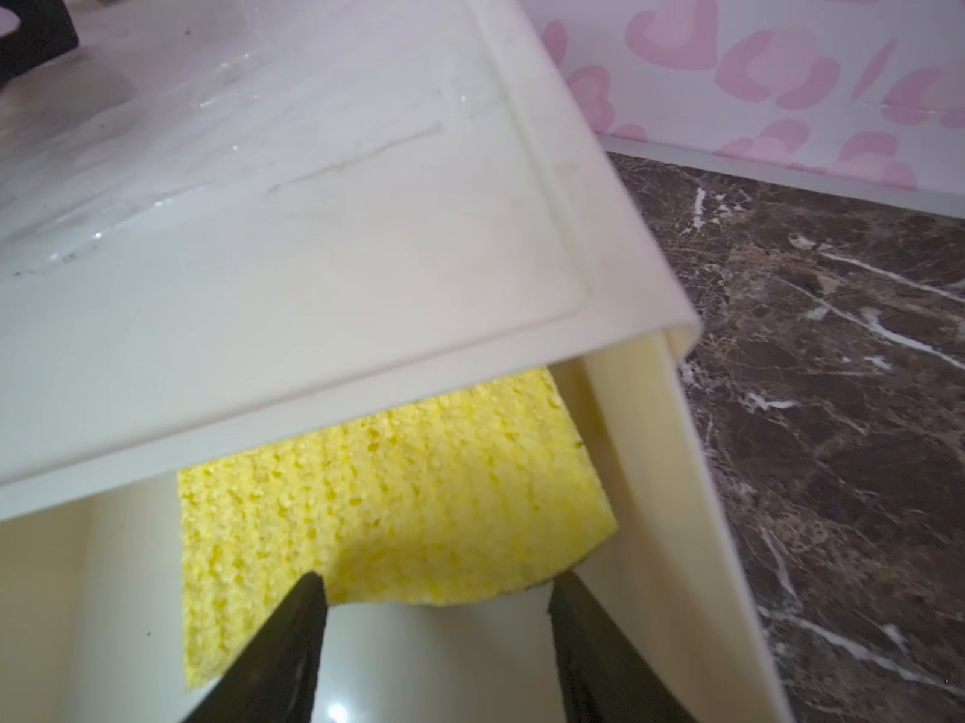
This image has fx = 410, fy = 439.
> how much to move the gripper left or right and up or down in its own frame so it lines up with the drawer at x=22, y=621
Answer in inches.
4.5in left; 0.8in down.
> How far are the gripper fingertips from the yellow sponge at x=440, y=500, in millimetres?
20mm.
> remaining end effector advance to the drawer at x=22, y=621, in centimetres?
0.6cm.
